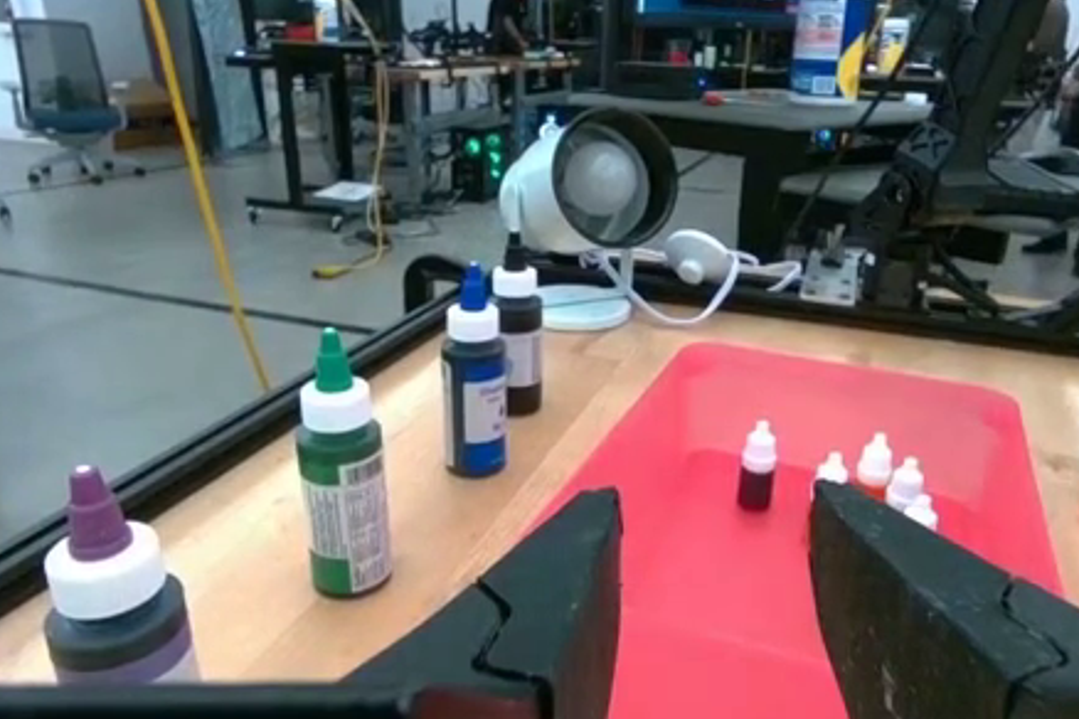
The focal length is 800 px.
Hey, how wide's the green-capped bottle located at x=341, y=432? The breadth of the green-capped bottle located at x=341, y=432 is about 3.2 centimetres.
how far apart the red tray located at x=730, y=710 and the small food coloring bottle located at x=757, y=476 The direct distance between the red tray located at x=730, y=710 and the small food coloring bottle located at x=757, y=476 works out to 17.2 centimetres.
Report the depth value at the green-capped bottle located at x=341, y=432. The z-distance from the camera to the green-capped bottle located at x=341, y=432 is 31.9 centimetres.
